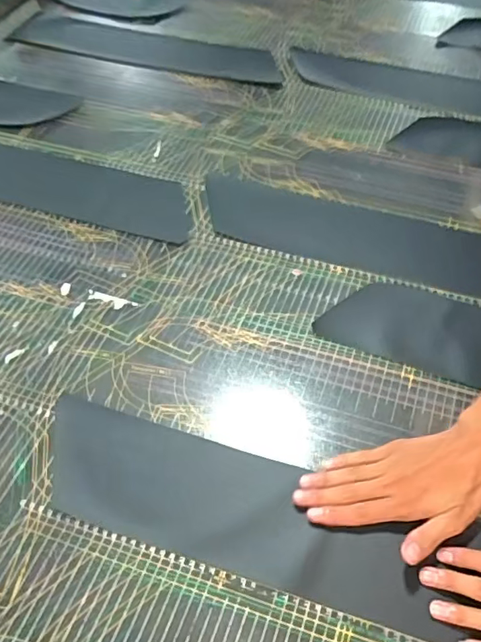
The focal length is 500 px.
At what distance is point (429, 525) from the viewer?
1.341 ft

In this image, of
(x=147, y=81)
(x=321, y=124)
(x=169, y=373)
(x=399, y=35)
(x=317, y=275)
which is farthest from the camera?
(x=399, y=35)

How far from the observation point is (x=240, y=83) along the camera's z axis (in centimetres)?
92.0

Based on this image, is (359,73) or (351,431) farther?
(359,73)

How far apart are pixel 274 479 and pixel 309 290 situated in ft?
0.815

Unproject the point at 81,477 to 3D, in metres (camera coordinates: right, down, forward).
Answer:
(-0.154, 0.156, 0.494)

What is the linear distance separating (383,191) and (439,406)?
0.355 metres

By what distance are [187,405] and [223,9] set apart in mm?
890

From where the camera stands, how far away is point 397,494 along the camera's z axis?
431mm

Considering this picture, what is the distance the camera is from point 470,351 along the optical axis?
550 mm

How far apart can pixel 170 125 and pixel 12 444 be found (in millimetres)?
555

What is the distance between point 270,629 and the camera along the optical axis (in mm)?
395

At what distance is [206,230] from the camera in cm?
69.6

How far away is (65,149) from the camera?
82.8 cm

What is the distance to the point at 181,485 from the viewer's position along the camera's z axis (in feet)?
1.580

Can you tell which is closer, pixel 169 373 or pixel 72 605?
pixel 72 605

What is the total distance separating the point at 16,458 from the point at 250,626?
285mm

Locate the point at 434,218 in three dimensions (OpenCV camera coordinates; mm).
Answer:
(275, -139, 704)

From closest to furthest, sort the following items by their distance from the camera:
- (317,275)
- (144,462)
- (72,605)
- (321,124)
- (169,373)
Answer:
(72,605), (144,462), (169,373), (317,275), (321,124)

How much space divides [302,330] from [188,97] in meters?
0.512

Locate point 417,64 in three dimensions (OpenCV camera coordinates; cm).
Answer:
(33.3, -46.7, 96.7)

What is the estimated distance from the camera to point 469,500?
413 mm

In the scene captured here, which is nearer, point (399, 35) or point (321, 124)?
point (321, 124)
